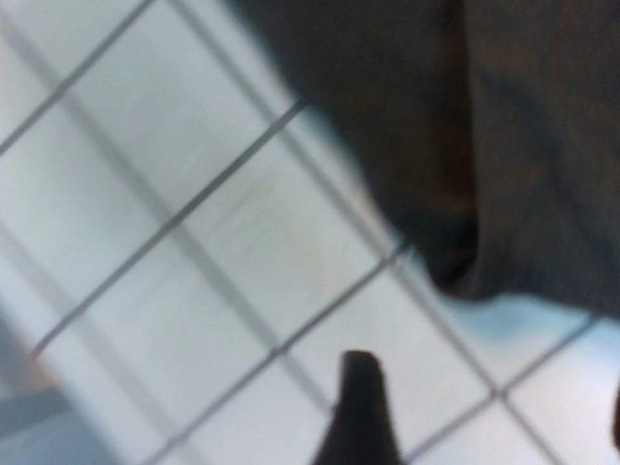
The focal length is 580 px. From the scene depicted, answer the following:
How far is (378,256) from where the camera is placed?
160 mm

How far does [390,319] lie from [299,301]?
0.026 metres

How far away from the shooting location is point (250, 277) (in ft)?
0.537

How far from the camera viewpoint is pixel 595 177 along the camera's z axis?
0.509 feet

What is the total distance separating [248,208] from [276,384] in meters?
0.052

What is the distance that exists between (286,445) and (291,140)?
0.090 metres

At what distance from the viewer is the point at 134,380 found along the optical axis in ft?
0.567

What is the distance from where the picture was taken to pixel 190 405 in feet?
0.567

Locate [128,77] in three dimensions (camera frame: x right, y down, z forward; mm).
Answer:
(-49, -42, 159)

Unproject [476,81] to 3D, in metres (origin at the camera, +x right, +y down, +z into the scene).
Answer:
(0.043, -0.039, 0.155)

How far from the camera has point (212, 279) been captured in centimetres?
16.5

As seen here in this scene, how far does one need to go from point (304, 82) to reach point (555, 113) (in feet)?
0.213

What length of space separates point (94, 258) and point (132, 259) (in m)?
0.011

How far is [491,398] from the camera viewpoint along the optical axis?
0.165 metres

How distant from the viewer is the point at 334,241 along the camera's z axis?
0.526ft

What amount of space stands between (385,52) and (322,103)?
2.1cm

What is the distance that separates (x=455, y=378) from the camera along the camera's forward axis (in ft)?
0.541

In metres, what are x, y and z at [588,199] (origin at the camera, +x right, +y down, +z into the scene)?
(0.072, -0.008, 0.156)
